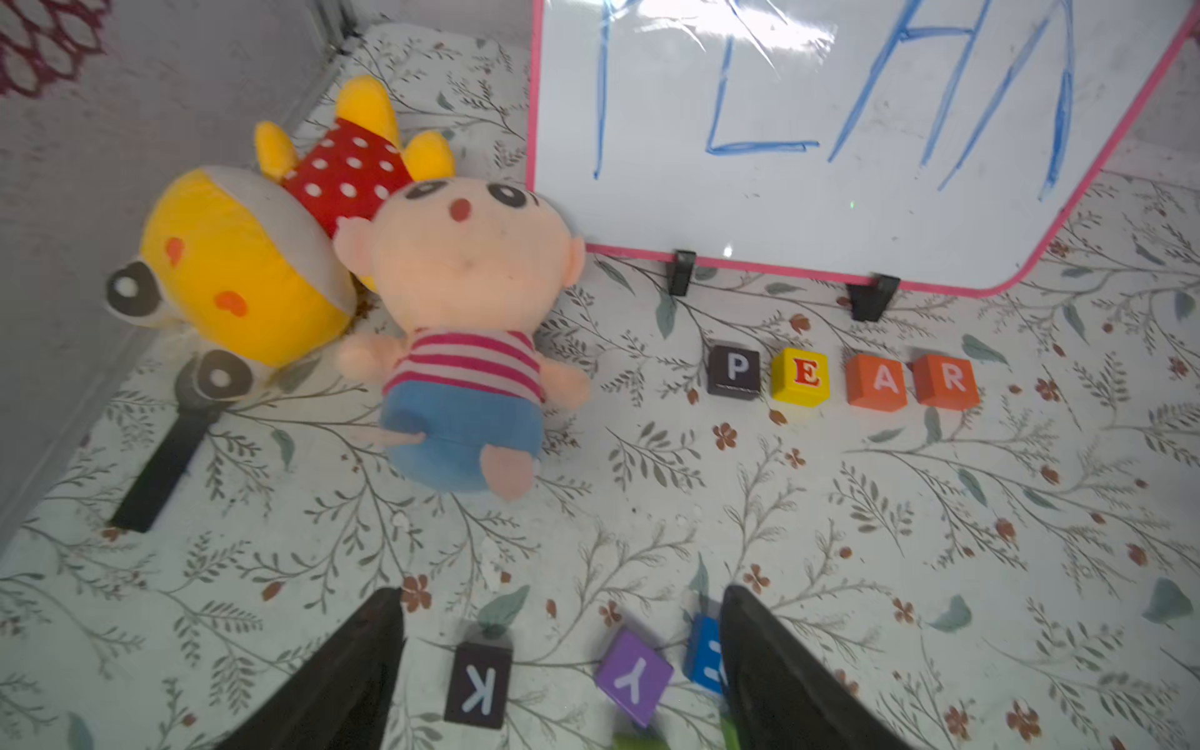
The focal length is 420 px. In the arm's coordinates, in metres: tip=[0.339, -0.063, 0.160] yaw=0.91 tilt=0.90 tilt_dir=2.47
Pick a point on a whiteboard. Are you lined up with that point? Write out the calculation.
Whiteboard: pixel (839, 139)
Where the gripper would land if it went straight down: (568, 590)
Offset right in the image ≈ 0.169 m
Offset up in the image ≈ 0.236 m
Image right, in the arm's axes = (cos(yaw), sin(yaw)) = (cos(0.91), sin(0.91)) = (0.614, 0.790)
Image up, in the arm's axes = (-sin(yaw), cos(yaw)) = (-0.790, 0.614)
Move = offset right · image right + offset up · image up = 0.169 · (0.614, 0.790) + 0.236 · (-0.790, 0.614) = (-0.083, 0.278) m
Target = tip + move = (0.339, -0.063) + (-0.083, 0.278) = (0.256, 0.215) m
Distance to move = √((-0.083)² + 0.278²) = 0.290 m
Lined up (within 0.02 m)? 0.290 ≥ 0.02, so no
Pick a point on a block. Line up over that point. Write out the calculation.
Block: pixel (635, 673)
Where the gripper would land if it went straight down: (568, 590)
Offset right in the image ≈ 0.033 m
Offset up in the image ≈ -0.035 m
Image right, in the arm's axes = (cos(yaw), sin(yaw)) = (cos(0.91), sin(0.91)) = (0.614, 0.790)
Image up, in the arm's axes = (-sin(yaw), cos(yaw)) = (-0.790, 0.614)
Move = offset right · image right + offset up · image up = 0.033 · (0.614, 0.790) + (-0.035) · (-0.790, 0.614) = (0.048, 0.005) m
Target = tip + move = (0.339, -0.063) + (0.048, 0.005) = (0.387, -0.058) m
Distance to move = √(0.048² + 0.005²) = 0.048 m
Already lined up (within 0.02 m)? 0.048 ≥ 0.02, so no
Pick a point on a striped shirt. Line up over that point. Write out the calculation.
Striped shirt: pixel (481, 360)
Where the gripper would land if it went straight down: (568, 590)
Offset right in the image ≈ -0.043 m
Offset up in the image ≈ 0.098 m
Image right, in the arm's axes = (cos(yaw), sin(yaw)) = (cos(0.91), sin(0.91)) = (0.614, 0.790)
Image up, in the arm's axes = (-sin(yaw), cos(yaw)) = (-0.790, 0.614)
Move = offset right · image right + offset up · image up = -0.043 · (0.614, 0.790) + 0.098 · (-0.790, 0.614) = (-0.104, 0.026) m
Target = tip + move = (0.339, -0.063) + (-0.104, 0.026) = (0.235, -0.037) m
Distance to move = √((-0.104)² + 0.026²) = 0.107 m
Already lined up (within 0.02 m)? 0.107 ≥ 0.02, so no
